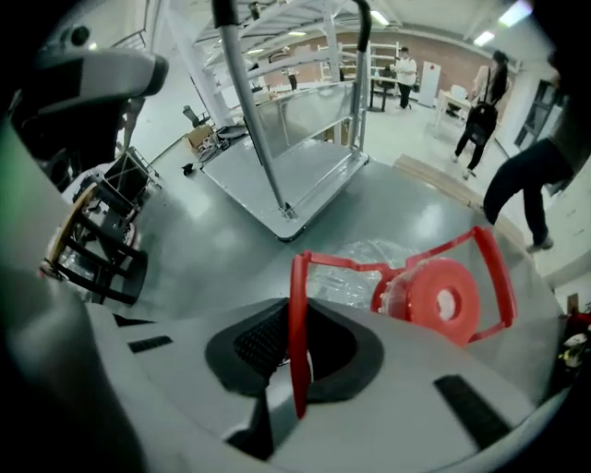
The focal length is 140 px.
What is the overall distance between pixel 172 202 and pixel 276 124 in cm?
164.7

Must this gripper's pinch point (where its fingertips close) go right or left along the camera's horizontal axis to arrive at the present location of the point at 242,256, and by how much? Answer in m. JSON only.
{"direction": "left", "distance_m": 0.288}

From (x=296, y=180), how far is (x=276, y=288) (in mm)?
506

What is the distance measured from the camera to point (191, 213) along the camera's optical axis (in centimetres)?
101.5

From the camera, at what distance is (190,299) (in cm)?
63.7

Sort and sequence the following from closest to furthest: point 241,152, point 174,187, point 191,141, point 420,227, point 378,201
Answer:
point 420,227
point 378,201
point 241,152
point 174,187
point 191,141

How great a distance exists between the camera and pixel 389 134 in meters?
1.636

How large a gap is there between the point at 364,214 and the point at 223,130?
222.9cm

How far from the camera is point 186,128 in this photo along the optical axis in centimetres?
360.0

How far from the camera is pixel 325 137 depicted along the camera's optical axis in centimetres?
137.2

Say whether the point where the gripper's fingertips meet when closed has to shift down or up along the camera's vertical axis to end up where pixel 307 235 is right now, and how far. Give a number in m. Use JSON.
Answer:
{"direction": "up", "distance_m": 0.040}

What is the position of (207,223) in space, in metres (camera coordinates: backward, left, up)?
(-0.905, 0.656, 0.067)

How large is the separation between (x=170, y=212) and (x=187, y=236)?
1.911 feet

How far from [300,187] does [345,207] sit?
26.5 cm

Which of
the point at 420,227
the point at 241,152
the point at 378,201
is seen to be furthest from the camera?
the point at 241,152

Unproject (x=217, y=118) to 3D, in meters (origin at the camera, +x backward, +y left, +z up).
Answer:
(-1.651, 1.268, 1.789)

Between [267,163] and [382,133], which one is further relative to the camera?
[382,133]

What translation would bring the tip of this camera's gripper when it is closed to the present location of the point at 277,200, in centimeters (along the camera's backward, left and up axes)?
(-35.1, 6.2, 16.2)

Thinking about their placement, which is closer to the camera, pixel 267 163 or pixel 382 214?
pixel 267 163

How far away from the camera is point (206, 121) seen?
333.9 centimetres

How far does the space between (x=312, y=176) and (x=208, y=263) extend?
0.754 metres

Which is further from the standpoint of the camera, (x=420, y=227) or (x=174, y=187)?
(x=174, y=187)

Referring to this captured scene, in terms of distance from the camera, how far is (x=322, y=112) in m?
0.357

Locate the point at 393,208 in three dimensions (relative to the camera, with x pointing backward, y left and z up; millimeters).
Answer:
(-639, -497, 125)

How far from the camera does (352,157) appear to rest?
2.112 feet

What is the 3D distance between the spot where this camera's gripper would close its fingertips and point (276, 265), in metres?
0.552

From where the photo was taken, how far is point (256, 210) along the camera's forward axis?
605 mm
